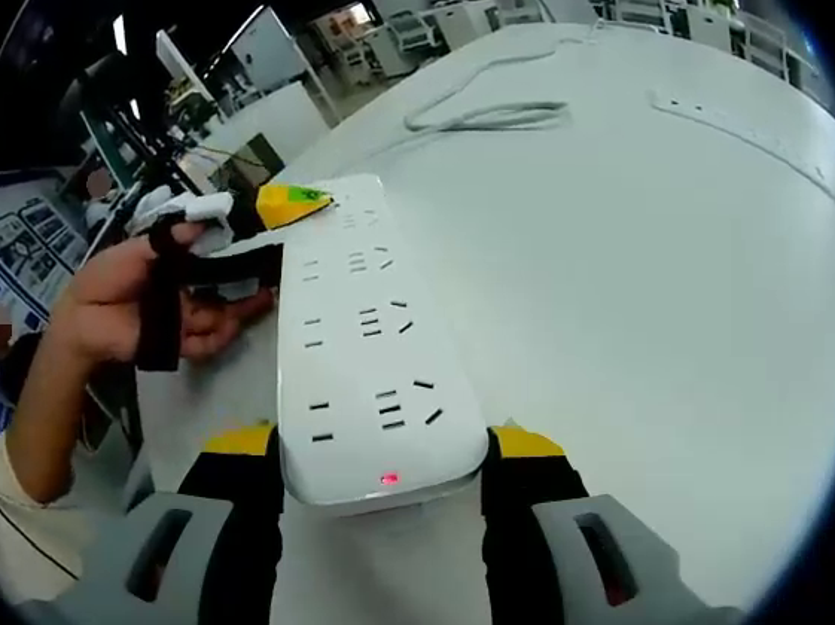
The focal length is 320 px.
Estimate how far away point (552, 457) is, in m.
0.074
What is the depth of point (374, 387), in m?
0.103
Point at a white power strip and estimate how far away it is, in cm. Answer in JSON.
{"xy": [381, 424], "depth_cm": 9.2}
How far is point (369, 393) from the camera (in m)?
0.101
